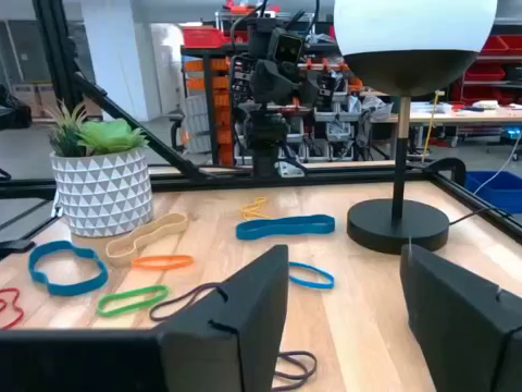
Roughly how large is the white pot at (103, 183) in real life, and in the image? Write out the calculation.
True size ≈ 12.2 cm
Edge pixels: (100, 155), (104, 236)
Size in the image = √((104 - 100)² + (236 - 155)²) = 81 px
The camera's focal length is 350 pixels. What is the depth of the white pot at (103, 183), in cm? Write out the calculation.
Distance = focal length · true size / size in the image = 350 · 12.2 / 81 = 52.7 cm
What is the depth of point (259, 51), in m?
0.59
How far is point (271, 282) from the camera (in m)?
0.08
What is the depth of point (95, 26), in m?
4.79
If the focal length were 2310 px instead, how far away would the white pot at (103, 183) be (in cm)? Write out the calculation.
Distance = focal length · true size / size in the image = 2310 · 12.2 / 81 = 347.9 cm
